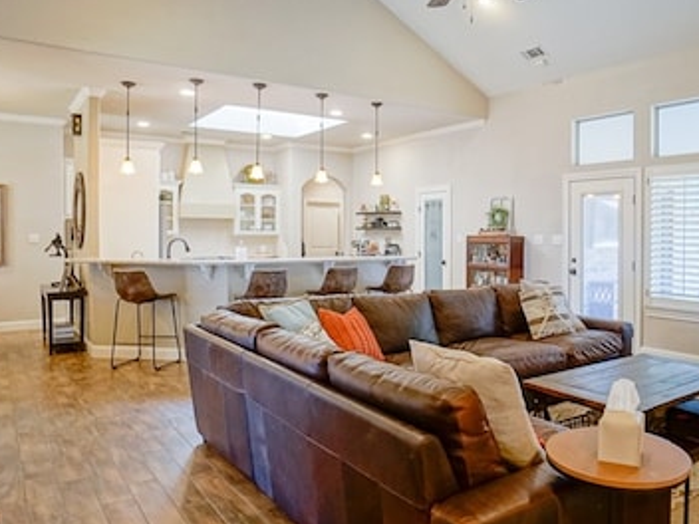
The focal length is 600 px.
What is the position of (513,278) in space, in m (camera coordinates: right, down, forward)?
(2.10, 0.22, 7.36)

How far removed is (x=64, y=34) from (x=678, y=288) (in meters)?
6.12

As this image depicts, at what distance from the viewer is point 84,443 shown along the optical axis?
4143 millimetres

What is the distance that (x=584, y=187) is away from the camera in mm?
6593

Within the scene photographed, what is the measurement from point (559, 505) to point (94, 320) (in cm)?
611

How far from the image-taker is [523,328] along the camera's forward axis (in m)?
4.96

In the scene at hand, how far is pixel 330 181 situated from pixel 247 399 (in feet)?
26.0

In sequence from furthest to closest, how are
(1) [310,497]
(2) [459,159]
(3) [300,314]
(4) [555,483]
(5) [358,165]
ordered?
1. (5) [358,165]
2. (2) [459,159]
3. (3) [300,314]
4. (1) [310,497]
5. (4) [555,483]

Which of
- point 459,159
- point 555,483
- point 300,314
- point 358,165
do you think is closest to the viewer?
point 555,483

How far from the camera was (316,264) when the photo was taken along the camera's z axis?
7.29 metres

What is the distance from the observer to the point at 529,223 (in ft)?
24.2

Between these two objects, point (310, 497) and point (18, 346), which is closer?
point (310, 497)

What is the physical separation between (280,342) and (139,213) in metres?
5.79

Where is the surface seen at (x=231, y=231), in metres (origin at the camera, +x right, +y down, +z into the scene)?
(-1.88, -0.52, 10.40)

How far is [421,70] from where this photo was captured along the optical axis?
7.35m

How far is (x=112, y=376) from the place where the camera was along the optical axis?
19.7 ft

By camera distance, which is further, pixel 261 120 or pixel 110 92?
pixel 261 120

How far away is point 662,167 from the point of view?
5761 mm

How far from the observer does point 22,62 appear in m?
5.99

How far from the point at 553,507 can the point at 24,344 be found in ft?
24.8

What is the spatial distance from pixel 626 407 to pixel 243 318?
236 cm

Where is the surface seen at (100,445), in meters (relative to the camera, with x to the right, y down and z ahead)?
(-1.52, 1.15, 4.09)

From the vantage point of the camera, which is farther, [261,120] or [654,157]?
[261,120]
